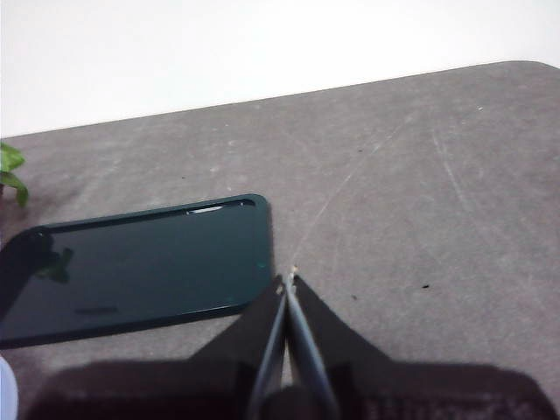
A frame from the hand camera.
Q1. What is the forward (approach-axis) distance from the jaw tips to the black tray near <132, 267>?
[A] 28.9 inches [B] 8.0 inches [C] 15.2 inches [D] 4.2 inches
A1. B

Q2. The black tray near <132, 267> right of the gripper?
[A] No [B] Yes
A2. A

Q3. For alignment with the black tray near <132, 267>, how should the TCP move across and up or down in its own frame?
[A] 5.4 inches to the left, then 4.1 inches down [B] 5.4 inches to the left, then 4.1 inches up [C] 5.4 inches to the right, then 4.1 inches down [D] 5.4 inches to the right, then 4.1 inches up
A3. A

